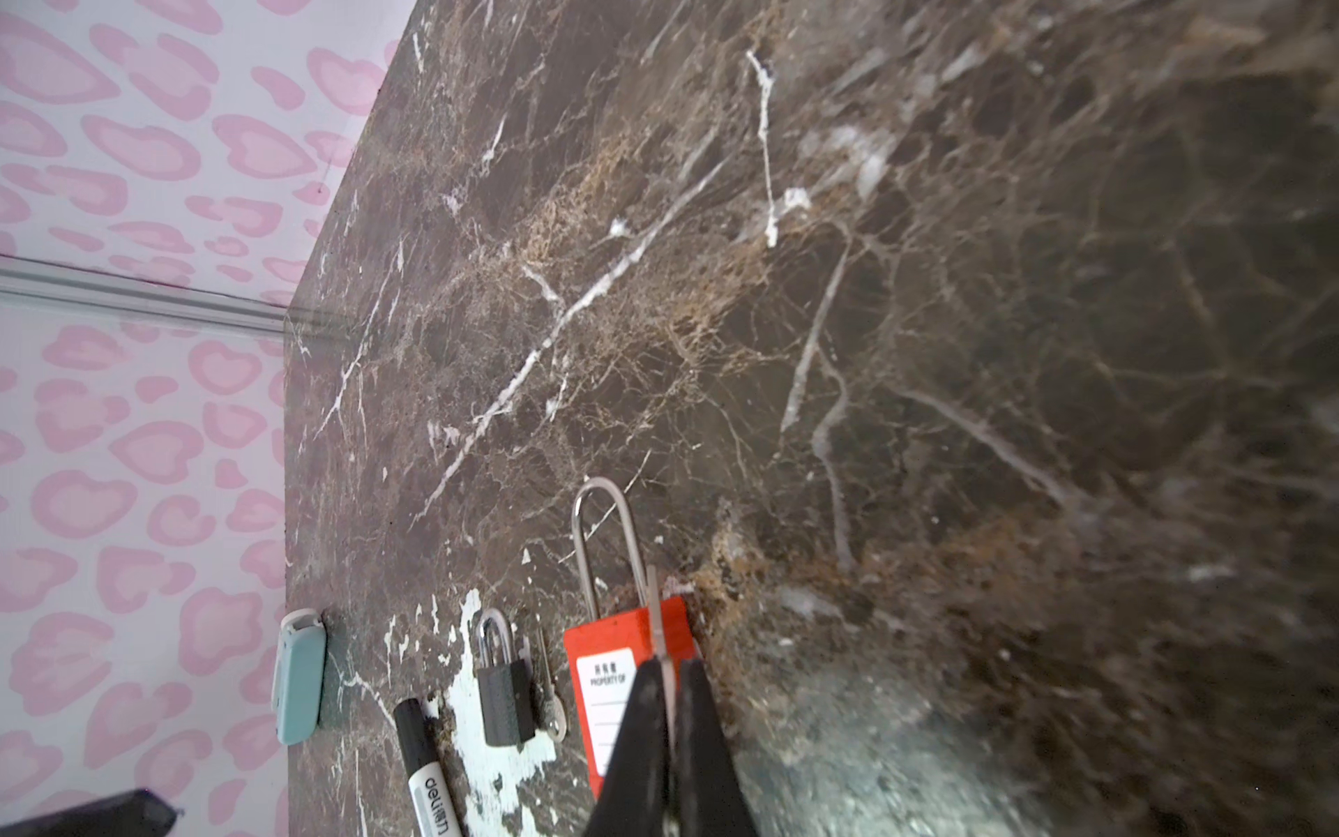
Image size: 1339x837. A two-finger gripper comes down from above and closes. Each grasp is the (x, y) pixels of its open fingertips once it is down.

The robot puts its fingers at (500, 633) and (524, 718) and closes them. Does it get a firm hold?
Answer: No

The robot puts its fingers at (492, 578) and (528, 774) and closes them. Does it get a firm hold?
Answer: Yes

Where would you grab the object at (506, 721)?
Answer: [[485, 582], [544, 783]]

